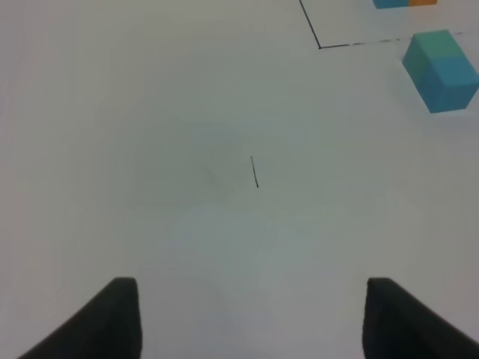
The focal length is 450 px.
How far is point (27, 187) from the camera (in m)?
0.391
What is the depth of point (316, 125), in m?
0.435
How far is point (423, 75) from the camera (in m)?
0.449
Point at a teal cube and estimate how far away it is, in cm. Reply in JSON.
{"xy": [438, 45], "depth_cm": 44.4}
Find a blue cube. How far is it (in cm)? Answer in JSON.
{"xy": [450, 84], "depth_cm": 41.7}
